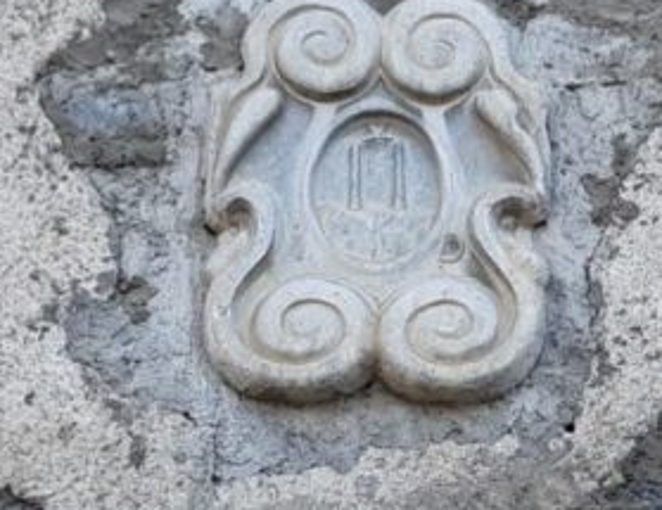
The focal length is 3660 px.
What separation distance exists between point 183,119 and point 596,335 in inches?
23.3

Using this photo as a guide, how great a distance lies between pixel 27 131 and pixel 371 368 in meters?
0.55

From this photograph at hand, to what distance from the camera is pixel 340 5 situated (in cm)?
461

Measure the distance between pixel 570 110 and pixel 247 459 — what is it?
0.61 meters

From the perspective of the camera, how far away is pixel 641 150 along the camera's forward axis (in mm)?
4546

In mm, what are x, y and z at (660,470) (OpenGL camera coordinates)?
(394, -258, -4363)

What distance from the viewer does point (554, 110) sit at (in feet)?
15.0

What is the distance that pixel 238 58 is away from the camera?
4619 mm

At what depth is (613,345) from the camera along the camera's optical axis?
444cm

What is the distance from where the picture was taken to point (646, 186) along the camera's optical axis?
4522 mm

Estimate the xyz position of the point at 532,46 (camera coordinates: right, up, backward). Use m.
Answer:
(0.25, 0.26, -4.62)

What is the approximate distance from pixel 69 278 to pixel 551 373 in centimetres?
60

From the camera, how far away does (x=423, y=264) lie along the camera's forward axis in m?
4.47

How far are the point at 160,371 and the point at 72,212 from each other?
0.24m

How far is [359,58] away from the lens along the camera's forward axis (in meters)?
4.57

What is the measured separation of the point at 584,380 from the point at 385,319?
252 mm

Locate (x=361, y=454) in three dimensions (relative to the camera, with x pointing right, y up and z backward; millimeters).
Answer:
(37, -239, -4388)

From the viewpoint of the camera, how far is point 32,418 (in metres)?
4.42
